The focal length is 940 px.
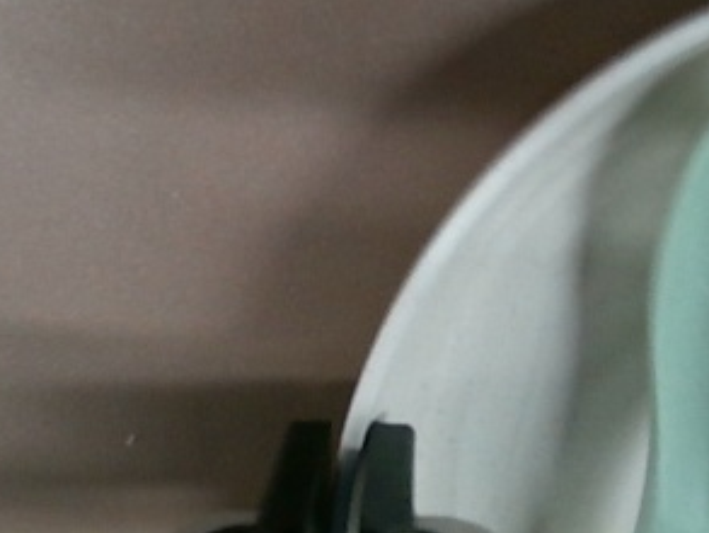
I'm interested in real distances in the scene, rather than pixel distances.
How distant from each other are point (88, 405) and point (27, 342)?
1.6 cm

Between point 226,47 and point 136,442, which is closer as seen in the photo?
point 226,47

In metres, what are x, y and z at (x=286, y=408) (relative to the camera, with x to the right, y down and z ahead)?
(-0.012, 0.025, 0.176)

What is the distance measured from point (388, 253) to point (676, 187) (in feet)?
0.168

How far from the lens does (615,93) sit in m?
0.149

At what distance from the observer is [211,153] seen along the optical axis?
0.159 meters

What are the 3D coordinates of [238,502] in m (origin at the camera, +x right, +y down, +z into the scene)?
(-0.021, 0.043, 0.182)

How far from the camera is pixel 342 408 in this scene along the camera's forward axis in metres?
0.177

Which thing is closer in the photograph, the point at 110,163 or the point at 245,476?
the point at 110,163

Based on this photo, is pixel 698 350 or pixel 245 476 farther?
pixel 245 476

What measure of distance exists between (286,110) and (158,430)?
6.3 centimetres

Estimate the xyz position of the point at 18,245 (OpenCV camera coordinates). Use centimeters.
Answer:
(-5.6, -0.4, 16.1)

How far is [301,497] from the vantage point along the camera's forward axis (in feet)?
0.460

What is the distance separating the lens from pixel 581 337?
0.165 metres

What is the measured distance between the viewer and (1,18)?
14.9 centimetres

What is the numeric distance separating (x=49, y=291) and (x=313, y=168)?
0.050 metres

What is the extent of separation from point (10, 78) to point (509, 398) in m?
0.100

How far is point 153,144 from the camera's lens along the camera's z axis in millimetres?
158

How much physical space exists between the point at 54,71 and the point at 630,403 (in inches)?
4.52

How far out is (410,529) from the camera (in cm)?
12.8

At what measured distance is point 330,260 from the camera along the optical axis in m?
0.168
